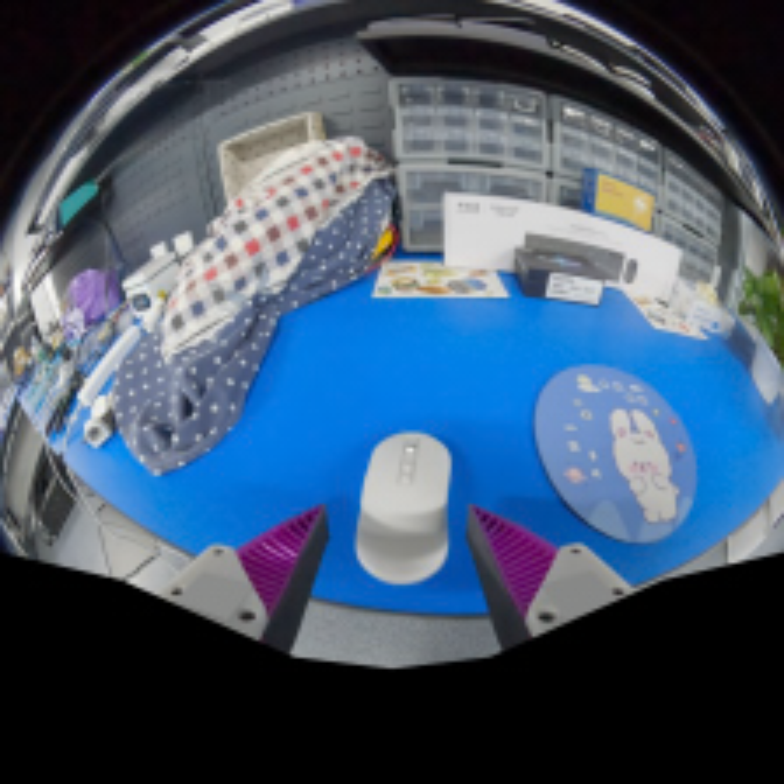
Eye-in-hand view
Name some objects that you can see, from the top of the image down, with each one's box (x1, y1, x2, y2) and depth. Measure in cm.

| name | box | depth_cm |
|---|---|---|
| checkered cloth | [161, 136, 392, 360] | 35.5 |
| clear plastic drawer cabinet | [396, 164, 546, 252] | 46.6 |
| checkered cloth | [112, 178, 396, 476] | 29.8 |
| long white box | [444, 192, 682, 301] | 45.5 |
| small black box | [514, 248, 606, 304] | 40.3 |
| illustrated paper card | [374, 262, 508, 298] | 49.4 |
| illustrated paper card | [536, 364, 696, 542] | 23.3 |
| white computer mouse | [357, 434, 452, 584] | 20.5 |

